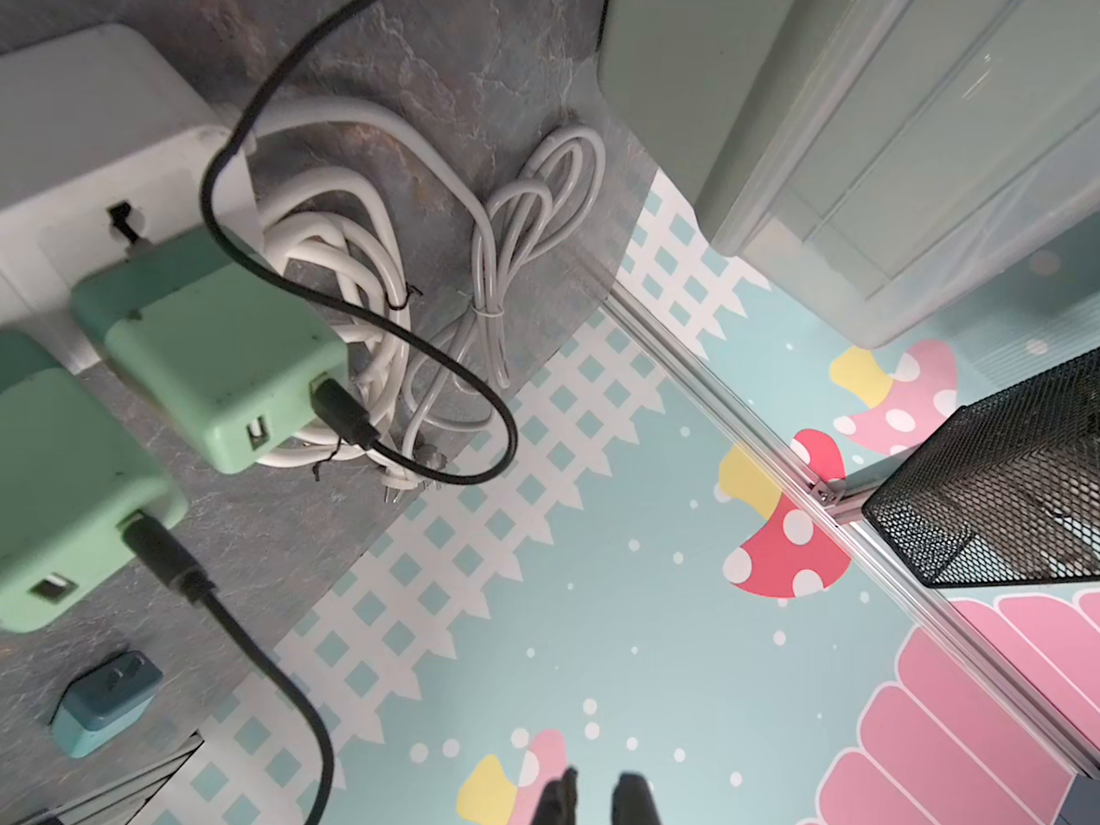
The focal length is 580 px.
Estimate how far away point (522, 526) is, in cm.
77.6
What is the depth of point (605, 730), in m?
0.738
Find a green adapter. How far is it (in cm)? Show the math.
Position in the image: (207, 338)
Opposite edges: (148, 399), (262, 282)
Size in pixels = sqrt((262 - 148)**2 + (399 - 282)**2) = 163 px
Real size ~ 3.7 cm
Depth = focal length * real size / size in pixels = 580 * 3.7 / 163 = 13.2 cm
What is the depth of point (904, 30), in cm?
19.5
